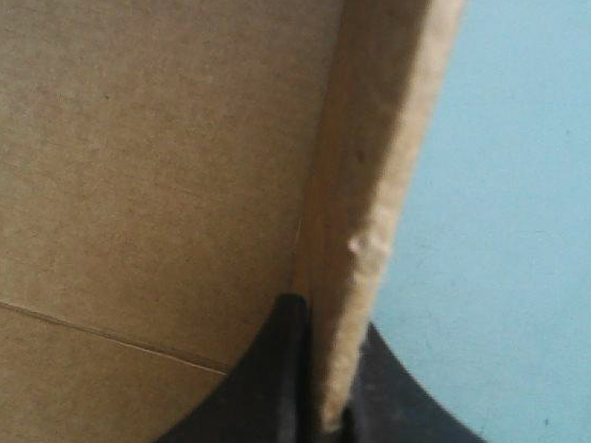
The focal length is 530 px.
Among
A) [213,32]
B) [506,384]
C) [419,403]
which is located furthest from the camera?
[506,384]

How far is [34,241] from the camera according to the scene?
7.27 inches

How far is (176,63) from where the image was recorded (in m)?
0.171

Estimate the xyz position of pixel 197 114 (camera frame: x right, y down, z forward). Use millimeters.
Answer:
(-32, -35, 175)

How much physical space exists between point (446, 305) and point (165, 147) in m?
0.198

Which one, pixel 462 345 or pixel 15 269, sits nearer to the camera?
pixel 15 269

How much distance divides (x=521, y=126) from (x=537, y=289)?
9.9 cm

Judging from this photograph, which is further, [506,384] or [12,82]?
[506,384]

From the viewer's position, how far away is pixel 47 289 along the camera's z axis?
188 mm

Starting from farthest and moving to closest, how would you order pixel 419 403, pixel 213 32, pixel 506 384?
pixel 506 384 → pixel 213 32 → pixel 419 403

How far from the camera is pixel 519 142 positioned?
320mm

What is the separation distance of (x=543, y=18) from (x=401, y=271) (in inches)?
7.41

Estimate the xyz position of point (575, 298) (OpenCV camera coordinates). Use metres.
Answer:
(0.161, 0.044, 0.305)

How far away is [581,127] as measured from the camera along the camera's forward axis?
0.321 m

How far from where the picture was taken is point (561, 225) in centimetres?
31.2

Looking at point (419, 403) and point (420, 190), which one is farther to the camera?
point (420, 190)

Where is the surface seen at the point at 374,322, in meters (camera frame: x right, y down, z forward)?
(0.046, 0.058, 0.306)

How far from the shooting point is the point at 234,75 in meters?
0.172

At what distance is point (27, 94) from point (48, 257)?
0.179 feet

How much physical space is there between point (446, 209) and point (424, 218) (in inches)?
0.57

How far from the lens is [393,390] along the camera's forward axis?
8.2cm

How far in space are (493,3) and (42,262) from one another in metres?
0.304

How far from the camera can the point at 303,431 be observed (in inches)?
3.93
